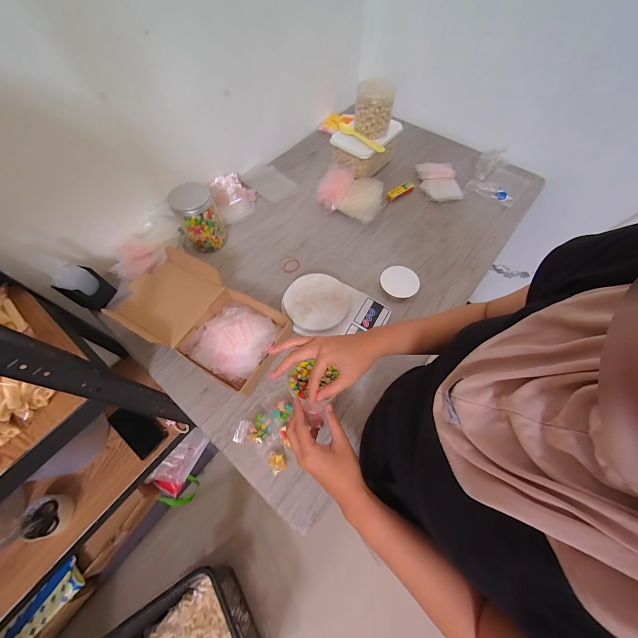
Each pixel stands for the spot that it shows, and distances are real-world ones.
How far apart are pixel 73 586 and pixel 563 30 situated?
6.109ft

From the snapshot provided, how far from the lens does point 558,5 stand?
49.2 cm

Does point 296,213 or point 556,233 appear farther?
point 556,233

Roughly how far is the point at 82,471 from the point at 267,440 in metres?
0.60

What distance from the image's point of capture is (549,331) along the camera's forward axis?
21.7 cm

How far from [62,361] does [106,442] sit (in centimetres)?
48.2

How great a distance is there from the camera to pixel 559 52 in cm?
58.8

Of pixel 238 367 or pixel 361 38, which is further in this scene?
pixel 361 38

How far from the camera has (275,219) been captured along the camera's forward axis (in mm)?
755

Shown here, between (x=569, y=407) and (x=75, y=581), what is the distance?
1329 millimetres

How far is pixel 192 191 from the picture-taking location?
591mm

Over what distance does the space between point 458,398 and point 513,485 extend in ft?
0.23

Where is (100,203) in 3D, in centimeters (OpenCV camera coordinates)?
(-47.3, -25.0, 58.8)

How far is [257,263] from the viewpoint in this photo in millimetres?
676

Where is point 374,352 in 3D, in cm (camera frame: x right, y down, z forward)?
(7.3, 4.5, 36.0)

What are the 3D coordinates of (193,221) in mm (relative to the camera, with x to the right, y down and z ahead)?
(-273, -212, 591)

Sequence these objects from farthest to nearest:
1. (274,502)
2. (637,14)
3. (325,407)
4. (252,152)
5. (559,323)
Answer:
(252,152)
(637,14)
(274,502)
(325,407)
(559,323)

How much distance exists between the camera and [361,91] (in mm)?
683

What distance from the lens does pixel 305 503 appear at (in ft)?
1.45

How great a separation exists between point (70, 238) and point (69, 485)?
24.19 inches

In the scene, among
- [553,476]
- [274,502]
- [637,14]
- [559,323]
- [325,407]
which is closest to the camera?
[553,476]

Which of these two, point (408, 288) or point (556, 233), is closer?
point (408, 288)

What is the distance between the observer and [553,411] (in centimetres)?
19.3
